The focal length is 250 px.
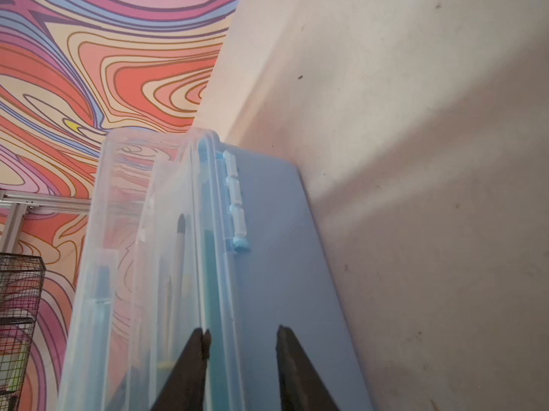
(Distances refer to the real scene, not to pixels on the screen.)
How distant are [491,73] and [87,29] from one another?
1.582 ft

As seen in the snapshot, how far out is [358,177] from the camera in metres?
0.147

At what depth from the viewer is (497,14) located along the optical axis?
10.3cm

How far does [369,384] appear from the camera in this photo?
0.434ft

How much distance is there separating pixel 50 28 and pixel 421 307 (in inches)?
21.18

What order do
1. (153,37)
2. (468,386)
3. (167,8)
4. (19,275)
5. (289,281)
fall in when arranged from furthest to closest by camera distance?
(19,275)
(153,37)
(167,8)
(289,281)
(468,386)

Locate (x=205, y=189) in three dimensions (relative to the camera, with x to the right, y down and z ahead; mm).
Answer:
(-38, -8, 134)

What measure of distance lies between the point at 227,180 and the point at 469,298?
0.114 m

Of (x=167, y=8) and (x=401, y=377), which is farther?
(x=167, y=8)

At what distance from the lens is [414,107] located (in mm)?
125

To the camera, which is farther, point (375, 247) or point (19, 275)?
point (19, 275)

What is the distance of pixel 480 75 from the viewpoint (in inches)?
4.15

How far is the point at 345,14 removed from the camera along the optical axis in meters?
0.164

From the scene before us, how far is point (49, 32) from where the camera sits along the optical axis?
1.096 feet

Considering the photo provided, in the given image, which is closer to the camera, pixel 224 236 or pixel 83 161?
pixel 224 236

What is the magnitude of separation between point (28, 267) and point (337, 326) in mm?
825

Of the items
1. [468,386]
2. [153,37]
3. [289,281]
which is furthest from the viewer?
[153,37]

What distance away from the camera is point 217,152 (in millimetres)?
147

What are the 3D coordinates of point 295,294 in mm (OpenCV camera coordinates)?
(10, 43, 134)

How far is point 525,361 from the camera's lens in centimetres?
9.2

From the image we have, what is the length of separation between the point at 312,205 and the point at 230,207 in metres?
0.064

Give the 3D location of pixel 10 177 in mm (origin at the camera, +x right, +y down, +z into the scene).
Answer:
(-679, -68, 557)

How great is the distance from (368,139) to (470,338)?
0.294 feet
